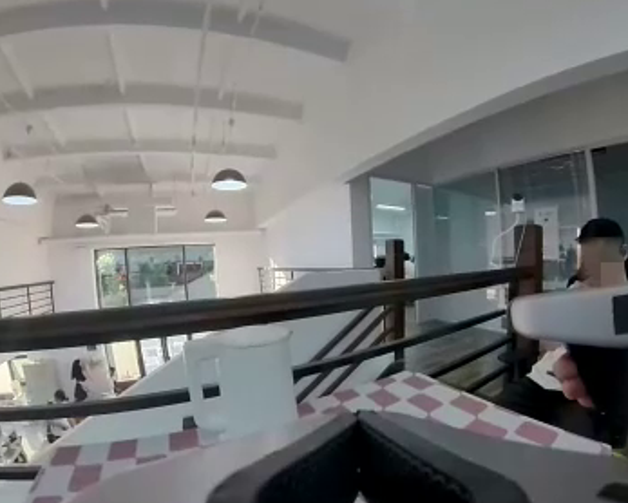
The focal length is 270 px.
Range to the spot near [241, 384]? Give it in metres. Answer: 0.44 m
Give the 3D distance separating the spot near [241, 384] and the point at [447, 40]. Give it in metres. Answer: 2.64 m
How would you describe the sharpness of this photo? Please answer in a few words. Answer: Somewhat blurry and lacking fine detail.
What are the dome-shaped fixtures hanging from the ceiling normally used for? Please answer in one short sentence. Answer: They are normally used to light the room.
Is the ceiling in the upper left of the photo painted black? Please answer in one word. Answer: No
